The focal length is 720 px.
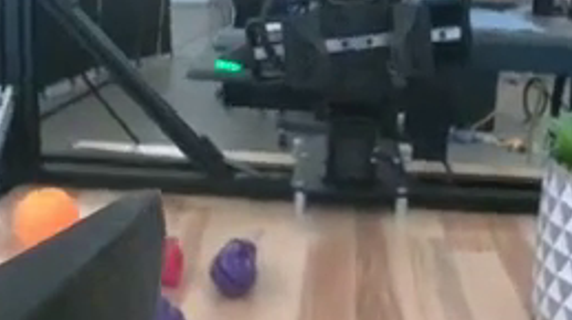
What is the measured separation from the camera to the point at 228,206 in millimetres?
758

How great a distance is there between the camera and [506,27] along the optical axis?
1.251 m

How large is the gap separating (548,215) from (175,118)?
408 millimetres

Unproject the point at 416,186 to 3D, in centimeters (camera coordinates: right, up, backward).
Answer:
(14.2, -2.8, -78.0)

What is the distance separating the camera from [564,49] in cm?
118.9

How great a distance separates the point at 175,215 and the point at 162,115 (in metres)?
0.112

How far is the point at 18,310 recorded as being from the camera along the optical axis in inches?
2.80

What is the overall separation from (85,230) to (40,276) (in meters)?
0.013

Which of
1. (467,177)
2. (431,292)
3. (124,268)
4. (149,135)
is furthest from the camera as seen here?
(149,135)

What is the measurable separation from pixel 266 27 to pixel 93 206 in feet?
0.906

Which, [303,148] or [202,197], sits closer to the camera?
[202,197]

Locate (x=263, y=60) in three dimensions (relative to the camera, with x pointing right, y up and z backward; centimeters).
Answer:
(-1.8, 8.5, -61.3)

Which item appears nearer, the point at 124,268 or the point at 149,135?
the point at 124,268

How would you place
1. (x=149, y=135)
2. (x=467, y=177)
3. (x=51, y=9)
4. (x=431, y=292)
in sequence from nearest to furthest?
(x=431, y=292) < (x=51, y=9) < (x=467, y=177) < (x=149, y=135)

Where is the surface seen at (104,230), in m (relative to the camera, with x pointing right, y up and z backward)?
(-0.022, -0.009, -0.091)

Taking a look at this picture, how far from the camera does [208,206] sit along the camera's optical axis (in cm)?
75.6

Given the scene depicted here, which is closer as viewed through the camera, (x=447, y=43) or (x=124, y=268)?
(x=124, y=268)

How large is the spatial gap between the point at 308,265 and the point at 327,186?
0.493ft

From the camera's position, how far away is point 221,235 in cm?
68.6

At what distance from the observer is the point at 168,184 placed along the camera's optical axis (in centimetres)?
79.1

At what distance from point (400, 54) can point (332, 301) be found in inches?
7.80

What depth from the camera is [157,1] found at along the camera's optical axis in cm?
423.0

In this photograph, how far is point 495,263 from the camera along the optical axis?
639 mm
